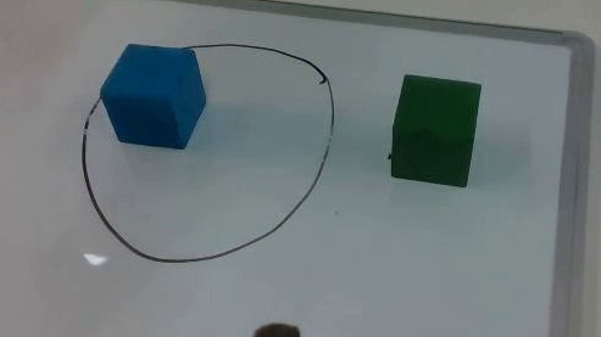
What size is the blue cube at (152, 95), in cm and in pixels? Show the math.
Real size: about 7.4 cm
Edge pixels: (101, 91), (205, 100)
Apparent size = sqrt((205 - 101)^2 + (100 - 91)^2) = 104 px
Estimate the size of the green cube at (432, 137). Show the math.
Real size: about 6.6 cm
Edge pixels: (426, 182), (441, 79)
Apparent size = sqrt((441 - 426)^2 + (182 - 79)^2) = 104 px
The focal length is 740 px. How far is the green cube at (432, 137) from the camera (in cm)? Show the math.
Depth = focal length * real size / apparent size = 740 * 6.6 / 104 = 47.0 cm
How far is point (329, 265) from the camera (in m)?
0.443
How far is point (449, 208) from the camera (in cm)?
46.5
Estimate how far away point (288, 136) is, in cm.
51.5
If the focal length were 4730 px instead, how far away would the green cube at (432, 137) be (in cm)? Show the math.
Depth = focal length * real size / apparent size = 4730 * 6.6 / 104 = 300.2 cm
